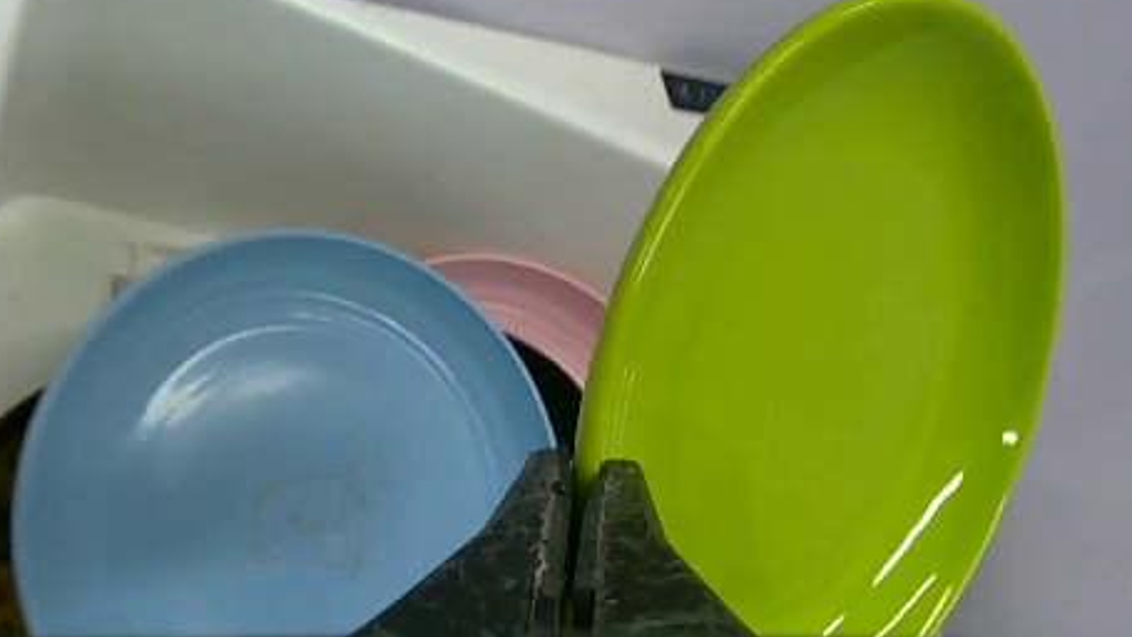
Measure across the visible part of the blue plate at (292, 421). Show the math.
True size: about 19.0 cm
Edge pixels: (28, 435), (551, 435)
Size in pixels = 551 - 28 = 523 px
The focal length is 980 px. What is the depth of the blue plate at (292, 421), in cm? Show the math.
Distance from the camera = focal length * true size / size in pixels = 980 * 19.0 / 523 = 35.6 cm
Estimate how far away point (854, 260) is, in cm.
19.9
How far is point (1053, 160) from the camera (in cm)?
21.4
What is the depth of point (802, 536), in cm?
21.1
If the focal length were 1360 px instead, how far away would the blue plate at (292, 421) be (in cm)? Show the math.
Distance from the camera = focal length * true size / size in pixels = 1360 * 19.0 / 523 = 49.4 cm
